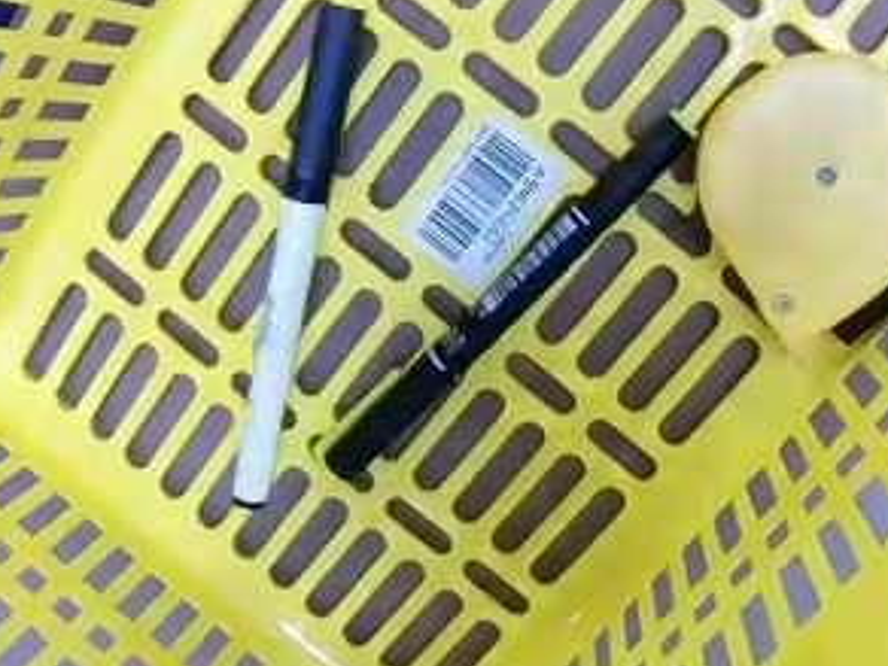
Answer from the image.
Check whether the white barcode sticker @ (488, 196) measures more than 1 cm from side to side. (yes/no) Yes
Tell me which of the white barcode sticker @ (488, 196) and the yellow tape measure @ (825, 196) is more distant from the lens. The white barcode sticker is deeper.
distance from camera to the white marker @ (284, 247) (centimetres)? Maybe 27.9 cm.
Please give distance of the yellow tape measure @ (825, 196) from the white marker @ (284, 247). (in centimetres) My estimate is 13.4 cm.
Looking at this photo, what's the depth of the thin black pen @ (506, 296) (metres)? About 0.269 m from the camera.
